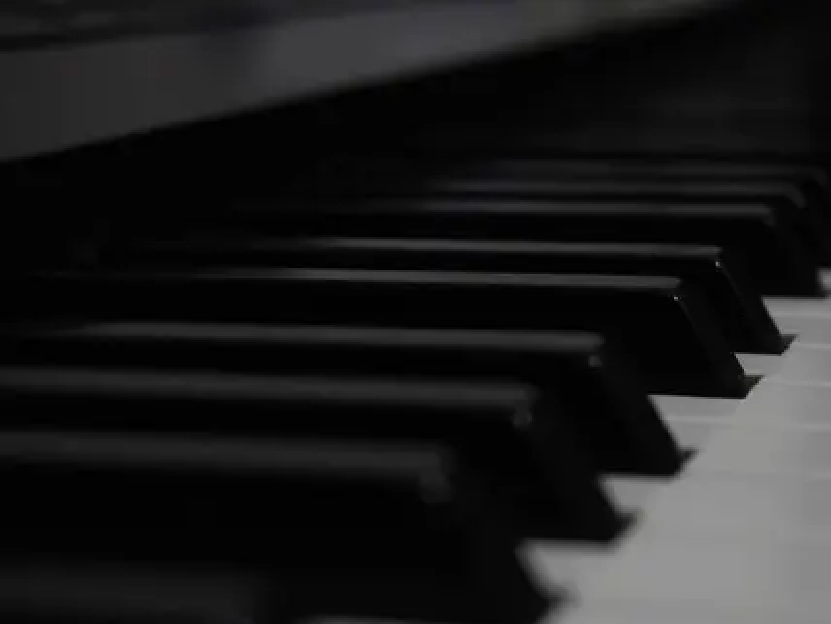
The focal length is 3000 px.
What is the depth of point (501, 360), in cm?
33.4
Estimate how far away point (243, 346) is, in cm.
34.1
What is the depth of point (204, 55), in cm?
40.9
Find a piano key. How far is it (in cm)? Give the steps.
Pixel: (498, 255)
Edges: (119, 249), (754, 290)
Apparent size = sqrt((754 - 119)^2 + (290 - 249)^2) = 636 px
Real size: about 8.3 cm
Depth = focal length * real size / apparent size = 3000 * 8.3 / 636 = 39.2 cm
